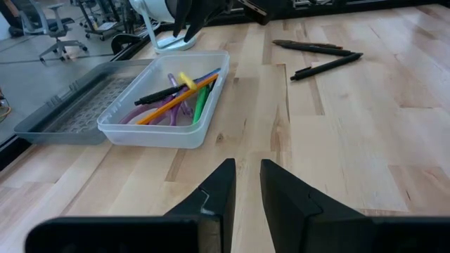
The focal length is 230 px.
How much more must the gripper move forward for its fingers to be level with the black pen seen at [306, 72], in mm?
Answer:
271
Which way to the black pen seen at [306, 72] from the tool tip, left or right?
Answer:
right
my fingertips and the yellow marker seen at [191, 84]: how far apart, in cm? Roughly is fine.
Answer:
25
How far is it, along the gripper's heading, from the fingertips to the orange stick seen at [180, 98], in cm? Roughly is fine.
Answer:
21
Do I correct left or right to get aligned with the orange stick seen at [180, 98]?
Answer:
left
